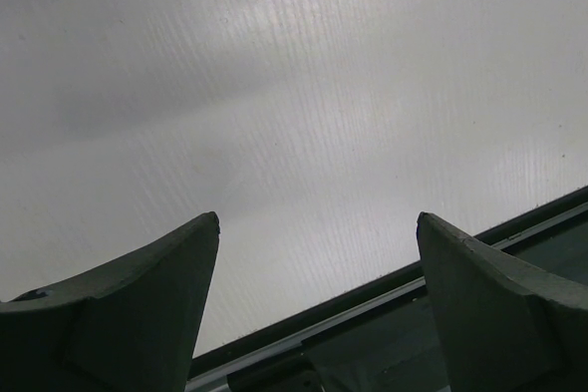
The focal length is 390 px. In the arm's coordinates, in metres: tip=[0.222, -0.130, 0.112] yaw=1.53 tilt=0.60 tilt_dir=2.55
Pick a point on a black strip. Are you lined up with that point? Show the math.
Black strip: pixel (404, 275)
Spot straight below the gripper: (264, 146)
Error right in the picture ≈ 0.107 m
Error up in the picture ≈ -0.122 m
Picture right, in the arm's axes = (cos(yaw), sin(yaw)) = (cos(1.53), sin(1.53)) = (0.041, 0.999)
Picture up, in the arm's axes = (-sin(yaw), cos(yaw)) = (-0.999, 0.041)
Move = error right · picture right + error up · picture up = 0.107 · (0.041, 0.999) + (-0.122) · (-0.999, 0.041) = (0.126, 0.102) m
New position = tip + move = (0.222, -0.130) + (0.126, 0.102) = (0.348, -0.028) m
Length of the move = √(0.126² + 0.102²) = 0.162 m
Lined up (within 0.02 m)? 0.162 ≥ 0.02, so no
